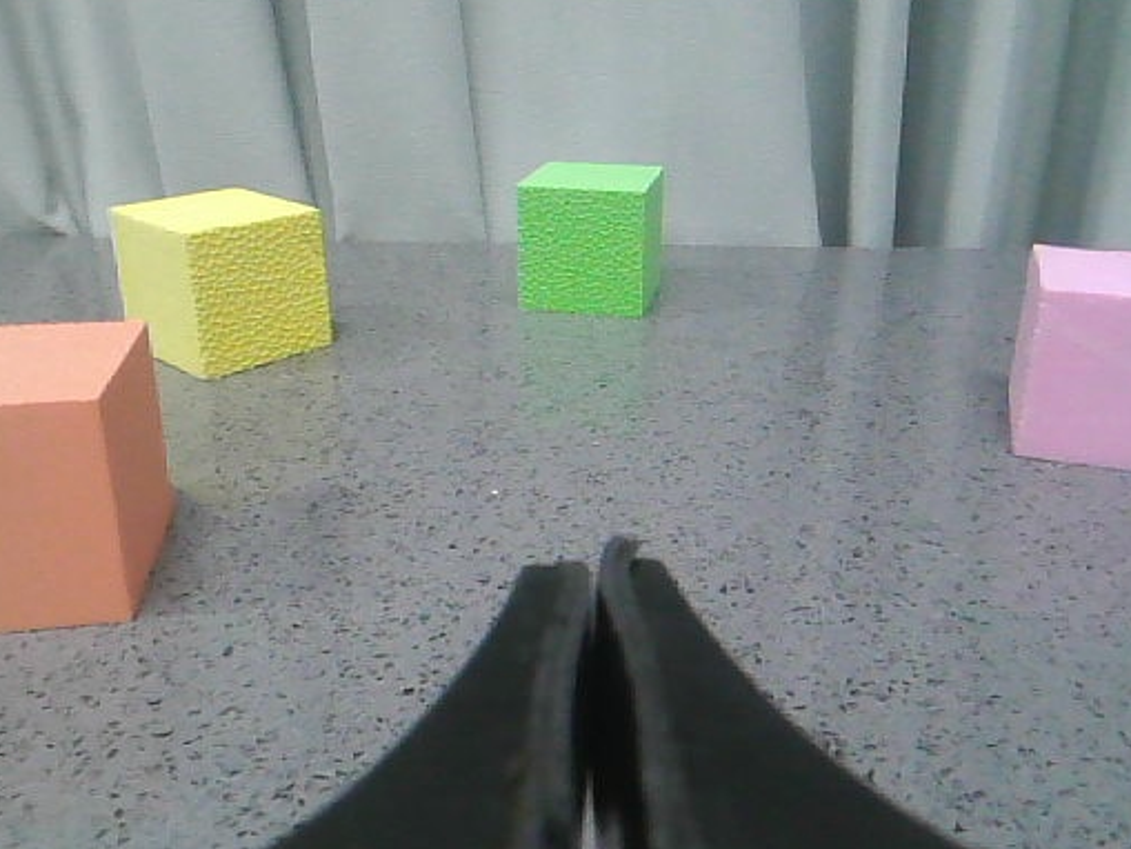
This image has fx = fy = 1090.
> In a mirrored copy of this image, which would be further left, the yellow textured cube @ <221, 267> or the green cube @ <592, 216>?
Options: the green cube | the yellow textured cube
the green cube
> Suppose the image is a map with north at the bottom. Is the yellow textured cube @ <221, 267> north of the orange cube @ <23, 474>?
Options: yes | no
no
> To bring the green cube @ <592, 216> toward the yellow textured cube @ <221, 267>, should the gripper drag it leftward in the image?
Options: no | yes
yes
